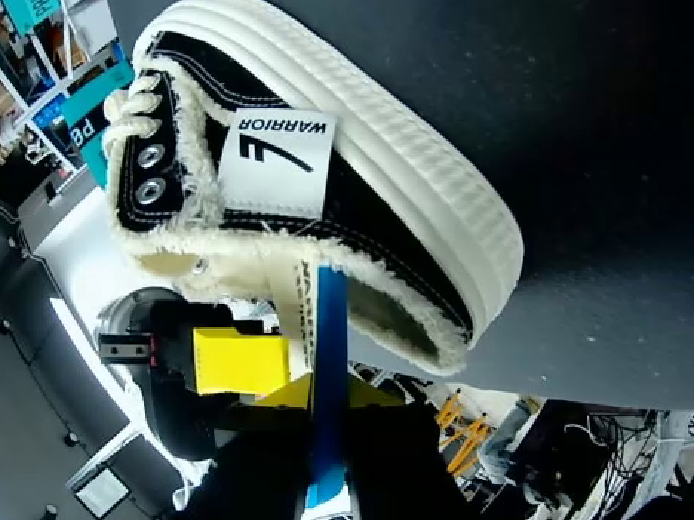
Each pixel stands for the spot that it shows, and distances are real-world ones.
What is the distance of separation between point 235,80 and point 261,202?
0.179 feet

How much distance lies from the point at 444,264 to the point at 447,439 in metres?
3.335

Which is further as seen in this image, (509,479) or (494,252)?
(509,479)

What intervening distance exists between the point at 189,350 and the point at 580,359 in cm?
20.3

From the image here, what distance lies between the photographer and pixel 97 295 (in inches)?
93.26

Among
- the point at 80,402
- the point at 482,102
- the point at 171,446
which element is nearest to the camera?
the point at 482,102

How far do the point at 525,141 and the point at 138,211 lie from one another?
12.4cm

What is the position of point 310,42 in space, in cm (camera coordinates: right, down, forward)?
(-1.3, -8.8, 10.3)

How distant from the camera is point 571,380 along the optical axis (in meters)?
0.124

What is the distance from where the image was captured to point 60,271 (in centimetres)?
221.4

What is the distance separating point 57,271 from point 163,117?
3.615 m

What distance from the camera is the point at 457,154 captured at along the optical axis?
99mm

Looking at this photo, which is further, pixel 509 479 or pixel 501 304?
pixel 509 479

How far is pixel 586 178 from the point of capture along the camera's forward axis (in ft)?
0.224

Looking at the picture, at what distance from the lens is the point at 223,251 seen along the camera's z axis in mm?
88

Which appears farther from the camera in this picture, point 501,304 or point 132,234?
point 501,304

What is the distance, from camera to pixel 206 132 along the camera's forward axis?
0.099 meters

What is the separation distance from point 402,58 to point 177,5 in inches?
5.04

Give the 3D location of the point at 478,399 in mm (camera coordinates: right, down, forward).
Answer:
(1187, 1235, 2409)

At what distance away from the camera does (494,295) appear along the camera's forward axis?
10.1cm

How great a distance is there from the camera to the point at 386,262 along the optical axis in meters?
0.088

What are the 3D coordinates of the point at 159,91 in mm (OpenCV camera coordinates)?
(-84, -77, 107)

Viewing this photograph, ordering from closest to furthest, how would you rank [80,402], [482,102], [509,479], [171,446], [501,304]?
1. [482,102]
2. [501,304]
3. [171,446]
4. [509,479]
5. [80,402]
